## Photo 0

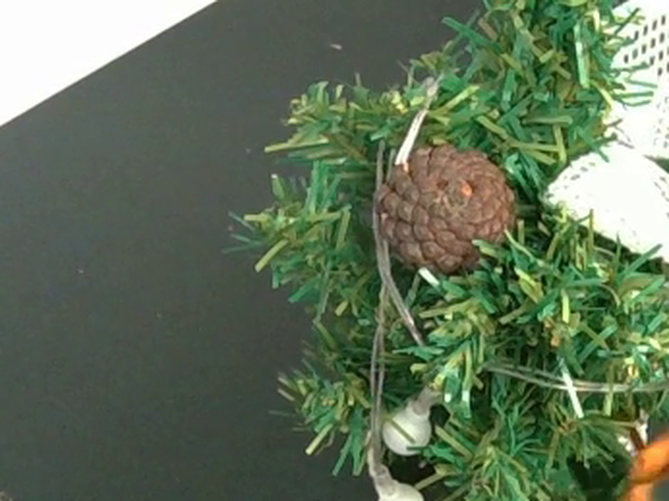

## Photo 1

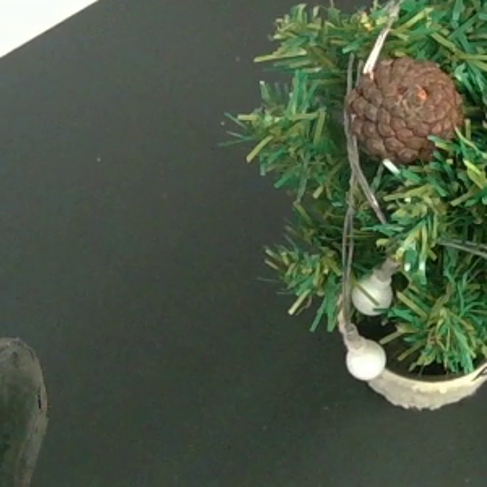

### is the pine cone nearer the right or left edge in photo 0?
Right

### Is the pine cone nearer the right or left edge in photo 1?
Right

